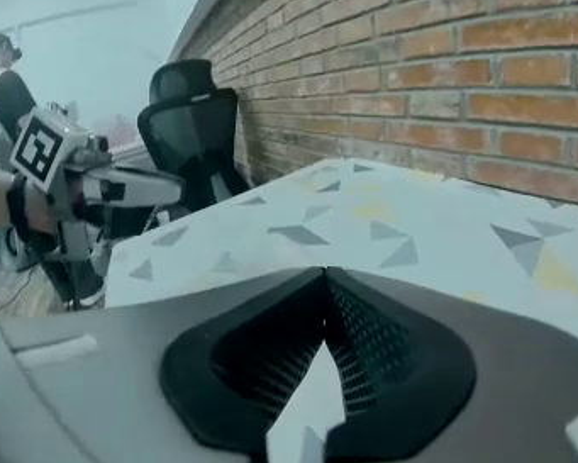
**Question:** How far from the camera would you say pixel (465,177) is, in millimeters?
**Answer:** ~407 millimeters

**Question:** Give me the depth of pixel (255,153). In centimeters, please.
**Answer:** ~129.0 centimeters

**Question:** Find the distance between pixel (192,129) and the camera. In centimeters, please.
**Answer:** ~101.0 centimeters

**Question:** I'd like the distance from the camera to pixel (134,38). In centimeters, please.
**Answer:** ~190.9 centimeters

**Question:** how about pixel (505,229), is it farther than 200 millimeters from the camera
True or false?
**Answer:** true

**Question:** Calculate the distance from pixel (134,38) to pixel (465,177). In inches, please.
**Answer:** ~118.6 inches

